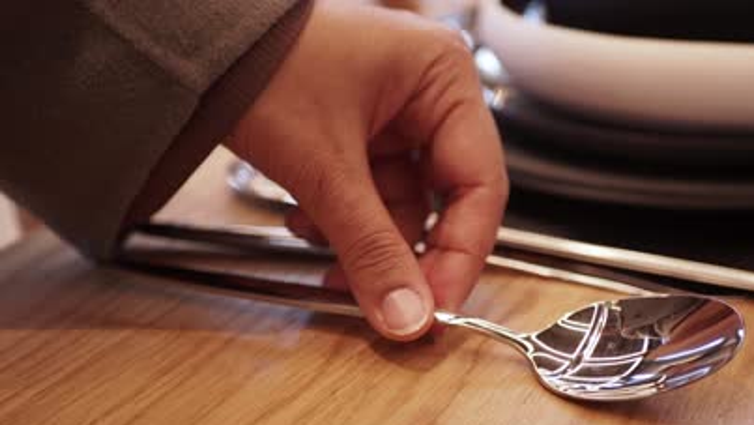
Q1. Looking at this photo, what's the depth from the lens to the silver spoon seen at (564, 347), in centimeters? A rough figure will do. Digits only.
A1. 38

